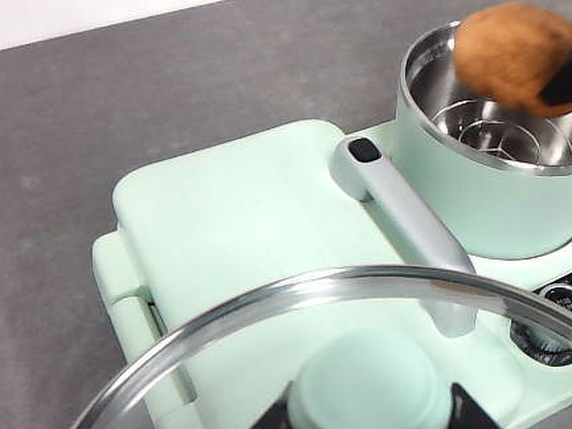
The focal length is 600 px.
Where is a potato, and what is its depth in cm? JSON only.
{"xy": [510, 54], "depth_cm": 36.3}
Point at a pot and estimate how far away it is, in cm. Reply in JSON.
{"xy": [494, 184], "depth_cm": 36.1}
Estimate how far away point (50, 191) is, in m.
0.493
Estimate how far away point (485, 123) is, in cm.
44.2
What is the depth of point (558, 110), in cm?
38.1
